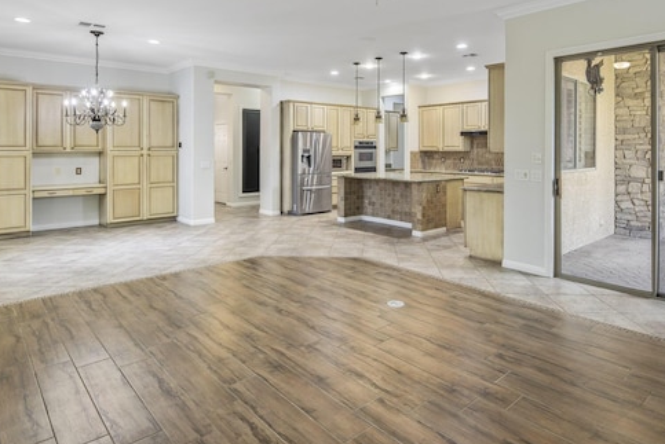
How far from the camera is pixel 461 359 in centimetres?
285

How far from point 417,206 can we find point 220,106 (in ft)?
20.8

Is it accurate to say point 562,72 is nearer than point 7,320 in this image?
No

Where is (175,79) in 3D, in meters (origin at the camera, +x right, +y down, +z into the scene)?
(-2.87, -2.64, 8.25)

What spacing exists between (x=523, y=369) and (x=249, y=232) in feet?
17.3

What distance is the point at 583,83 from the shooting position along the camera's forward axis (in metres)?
5.22

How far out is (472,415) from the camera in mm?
2247

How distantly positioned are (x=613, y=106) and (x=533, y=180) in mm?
2459

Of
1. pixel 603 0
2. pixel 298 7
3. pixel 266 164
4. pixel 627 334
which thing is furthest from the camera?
pixel 266 164

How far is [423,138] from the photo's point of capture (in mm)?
10052

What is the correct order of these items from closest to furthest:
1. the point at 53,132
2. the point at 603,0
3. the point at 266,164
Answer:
the point at 603,0 < the point at 53,132 < the point at 266,164

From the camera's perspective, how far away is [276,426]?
2.21 meters

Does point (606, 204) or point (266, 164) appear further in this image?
point (266, 164)

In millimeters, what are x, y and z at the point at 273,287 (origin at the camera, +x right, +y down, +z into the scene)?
(-565, 632, 4420)

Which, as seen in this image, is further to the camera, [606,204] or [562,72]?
[606,204]

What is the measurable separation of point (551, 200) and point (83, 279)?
4.84m

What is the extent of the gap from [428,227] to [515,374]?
4359mm

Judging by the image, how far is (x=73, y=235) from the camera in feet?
23.5

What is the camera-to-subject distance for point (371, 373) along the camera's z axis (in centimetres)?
271

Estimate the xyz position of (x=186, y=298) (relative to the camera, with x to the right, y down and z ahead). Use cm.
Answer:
(-129, 68, 411)

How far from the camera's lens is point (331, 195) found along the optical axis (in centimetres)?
945

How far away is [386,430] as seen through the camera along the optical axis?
215 cm

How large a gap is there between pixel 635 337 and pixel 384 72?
6669 mm
